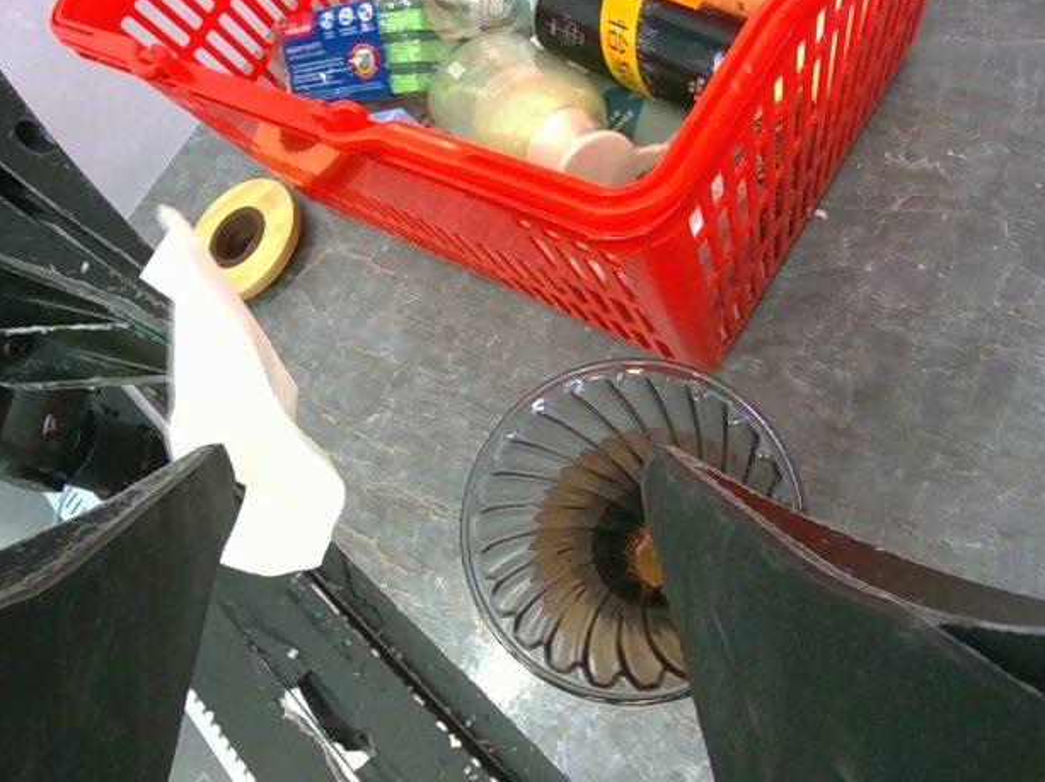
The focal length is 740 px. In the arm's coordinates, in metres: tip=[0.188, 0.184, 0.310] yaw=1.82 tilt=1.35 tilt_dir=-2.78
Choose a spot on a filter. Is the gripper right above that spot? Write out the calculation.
Filter: pixel (561, 564)
Where the gripper would land: (627, 581)
Gap right in the picture: about -0.019 m
Gap up in the picture: about 0.004 m
Picture right, in the arm's axes = (cos(yaw), sin(yaw)) = (cos(1.82), sin(1.82)) = (-0.247, 0.969)
Picture up, in the arm's axes = (-sin(yaw), cos(yaw)) = (-0.969, -0.247)
Move = gap right * picture right + gap up * picture up = -0.019 * (-0.247, 0.969) + 0.004 * (-0.969, -0.247) = (0.001, -0.019) m
Target = tip + move = (0.188, 0.184) + (0.001, -0.019) = (0.189, 0.165) m
Length of the move = sqrt(0.001^2 + (-0.019)^2) = 0.019 m
Lined up (within 0.02 m)? 0.019 < 0.02, so yes
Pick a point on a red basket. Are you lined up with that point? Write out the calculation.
Red basket: pixel (771, 116)
Where the gripper would land: (627, 581)
Gap right in the picture: about 0.084 m
Gap up in the picture: about 0.147 m
Picture right, in the arm's axes = (cos(yaw), sin(yaw)) = (cos(1.82), sin(1.82)) = (-0.247, 0.969)
Picture up, in the arm's axes = (-sin(yaw), cos(yaw)) = (-0.969, -0.247)
Move = gap right * picture right + gap up * picture up = 0.084 * (-0.247, 0.969) + 0.147 * (-0.969, -0.247) = (-0.163, 0.045) m
Target = tip + move = (0.188, 0.184) + (-0.163, 0.045) = (0.025, 0.229) m
Length of the move = sqrt((-0.163)^2 + 0.045^2) = 0.169 m
Lined up (within 0.02 m)? 0.169 >= 0.02, so no
